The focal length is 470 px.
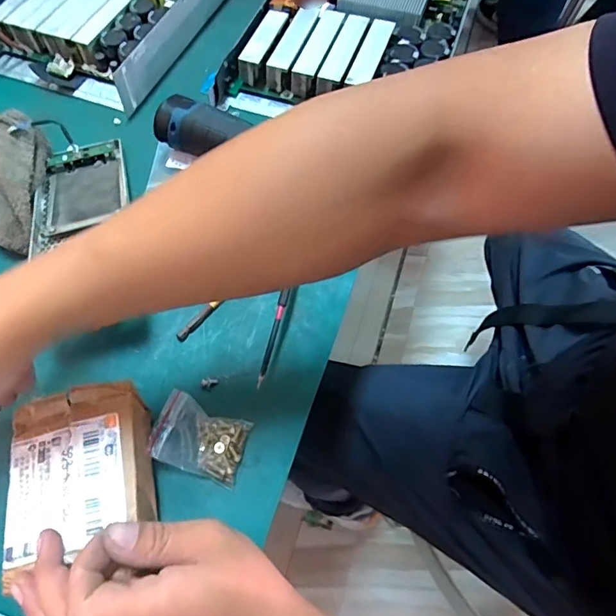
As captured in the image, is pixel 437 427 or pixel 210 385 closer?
pixel 210 385

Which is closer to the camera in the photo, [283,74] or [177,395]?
[177,395]

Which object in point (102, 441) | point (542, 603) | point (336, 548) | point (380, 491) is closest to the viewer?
point (102, 441)

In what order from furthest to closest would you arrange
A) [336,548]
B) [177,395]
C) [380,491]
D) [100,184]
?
[336,548] > [380,491] > [100,184] > [177,395]

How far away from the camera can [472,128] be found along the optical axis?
0.196 metres

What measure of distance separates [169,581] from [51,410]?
13.6cm

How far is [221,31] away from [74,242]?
49.9 cm

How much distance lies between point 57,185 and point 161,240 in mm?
290

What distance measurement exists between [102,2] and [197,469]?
1.828ft

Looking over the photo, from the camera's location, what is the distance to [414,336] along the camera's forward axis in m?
1.242

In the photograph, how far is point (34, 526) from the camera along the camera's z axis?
271mm

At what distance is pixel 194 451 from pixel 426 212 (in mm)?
226

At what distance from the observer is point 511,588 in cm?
48.5

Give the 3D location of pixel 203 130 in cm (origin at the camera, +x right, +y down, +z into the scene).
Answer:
(-10.0, -16.8, 42.7)

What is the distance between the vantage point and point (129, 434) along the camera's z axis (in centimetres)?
29.6

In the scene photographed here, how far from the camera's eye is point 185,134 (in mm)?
432

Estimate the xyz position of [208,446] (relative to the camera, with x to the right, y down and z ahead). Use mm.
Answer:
(-70, 96, 330)

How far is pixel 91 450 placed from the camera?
28.6 cm

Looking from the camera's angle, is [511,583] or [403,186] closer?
[403,186]

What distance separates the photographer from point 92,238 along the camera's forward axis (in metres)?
0.206

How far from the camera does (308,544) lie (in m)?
1.009

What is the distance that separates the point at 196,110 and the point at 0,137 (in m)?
0.181

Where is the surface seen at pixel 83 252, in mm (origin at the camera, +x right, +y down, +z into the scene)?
(-103, -25, 205)
